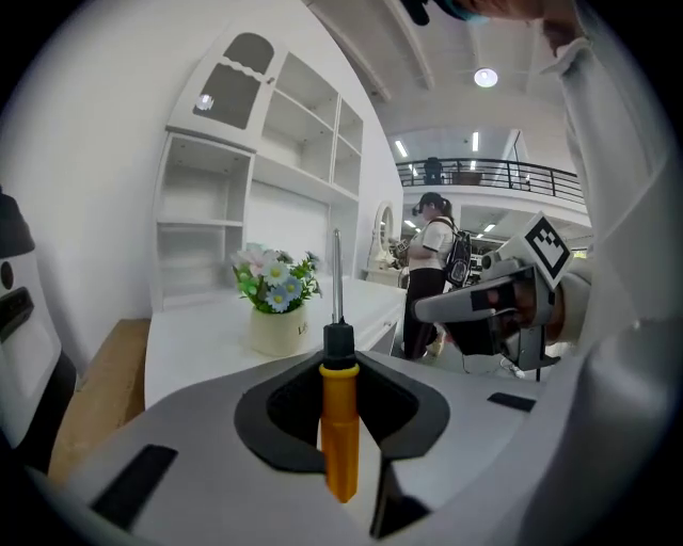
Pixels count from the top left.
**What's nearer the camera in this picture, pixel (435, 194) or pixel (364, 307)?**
Pixel (364, 307), it seems.

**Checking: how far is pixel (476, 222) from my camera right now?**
About 379.5 cm.

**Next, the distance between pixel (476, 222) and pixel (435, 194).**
The distance is about 432.0 cm.

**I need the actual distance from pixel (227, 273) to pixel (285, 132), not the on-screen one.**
I get 78.7 cm.

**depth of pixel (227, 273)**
Depth: 57.5 cm.

